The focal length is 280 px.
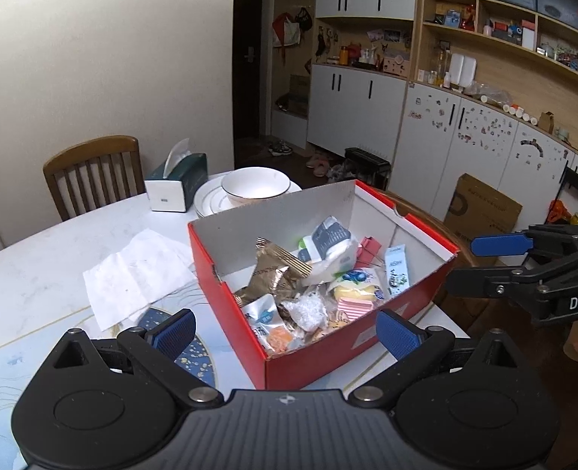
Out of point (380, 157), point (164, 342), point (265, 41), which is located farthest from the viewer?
point (265, 41)

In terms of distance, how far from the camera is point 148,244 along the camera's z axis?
1.506 feet

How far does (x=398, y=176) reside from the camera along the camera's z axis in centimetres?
200.6

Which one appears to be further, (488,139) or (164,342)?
(488,139)

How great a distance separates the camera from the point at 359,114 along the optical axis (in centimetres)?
209.9

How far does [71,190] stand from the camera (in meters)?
0.957

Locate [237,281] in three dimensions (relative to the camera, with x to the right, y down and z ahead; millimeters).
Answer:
(-75, 68, 406)

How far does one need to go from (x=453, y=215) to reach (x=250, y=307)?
66.87 inches

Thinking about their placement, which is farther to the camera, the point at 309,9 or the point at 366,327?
the point at 309,9

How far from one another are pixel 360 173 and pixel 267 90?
156.7cm

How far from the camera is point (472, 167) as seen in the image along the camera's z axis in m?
1.499

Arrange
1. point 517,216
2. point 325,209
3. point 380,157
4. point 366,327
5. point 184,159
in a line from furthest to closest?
point 380,157
point 517,216
point 184,159
point 325,209
point 366,327

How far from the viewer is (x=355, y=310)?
1.106 feet

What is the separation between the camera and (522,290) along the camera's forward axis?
4.39 inches

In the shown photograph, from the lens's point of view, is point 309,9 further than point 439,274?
Yes

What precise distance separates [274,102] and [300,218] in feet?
9.612

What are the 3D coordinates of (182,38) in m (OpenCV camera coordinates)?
(-0.458, -0.864, 0.945)

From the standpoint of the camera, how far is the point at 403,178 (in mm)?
1983

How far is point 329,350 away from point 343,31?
2.892 meters

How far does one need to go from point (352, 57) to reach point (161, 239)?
8.218 ft

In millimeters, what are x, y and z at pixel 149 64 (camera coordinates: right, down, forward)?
(-588, -731, 925)

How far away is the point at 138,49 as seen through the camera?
0.858 meters

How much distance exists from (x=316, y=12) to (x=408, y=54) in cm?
95.7
